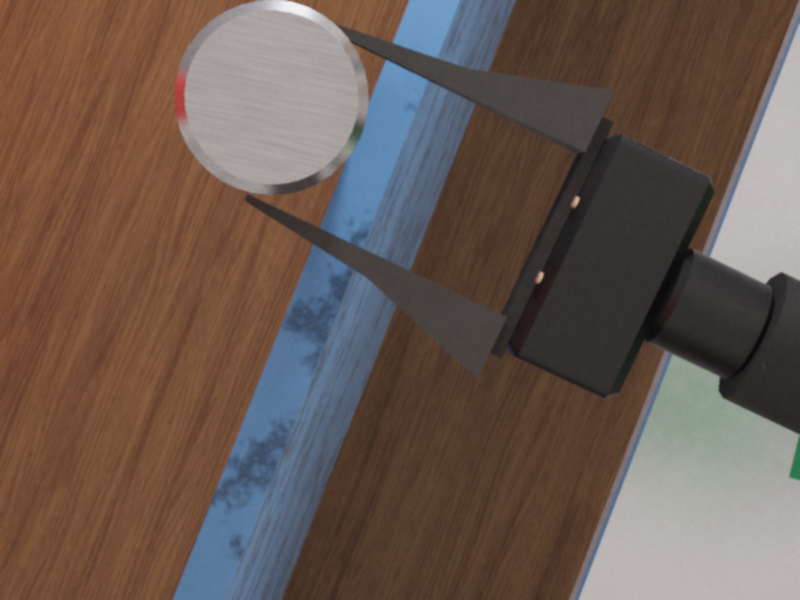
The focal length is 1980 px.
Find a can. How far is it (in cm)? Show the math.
Location: (271, 97)
Endpoints: (202, 29), (339, 166)
Span in pixels = sqrt((339 - 202)^2 + (166 - 29)^2) = 194 px
Physical span: about 7.3 cm
Distance = focal length * physical span / span in pixels = 1980 * 7.3 / 194 = 74.5 cm
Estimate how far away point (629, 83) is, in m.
1.827
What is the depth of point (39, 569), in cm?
180.1
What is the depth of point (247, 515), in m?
0.833
